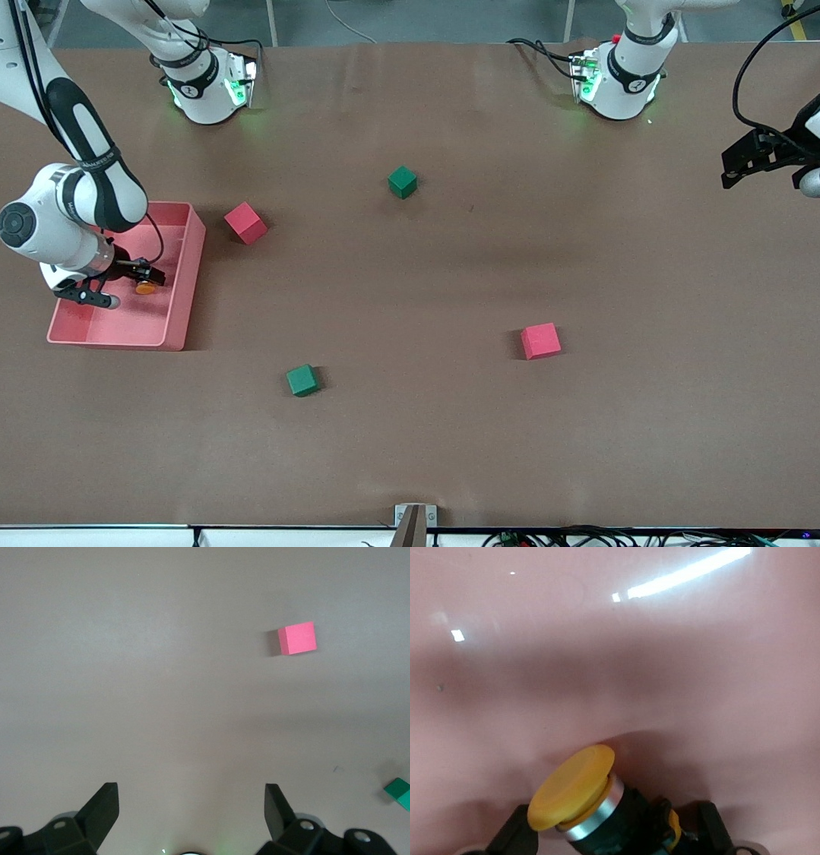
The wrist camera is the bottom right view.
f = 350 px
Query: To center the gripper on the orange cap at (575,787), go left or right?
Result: The answer is left.
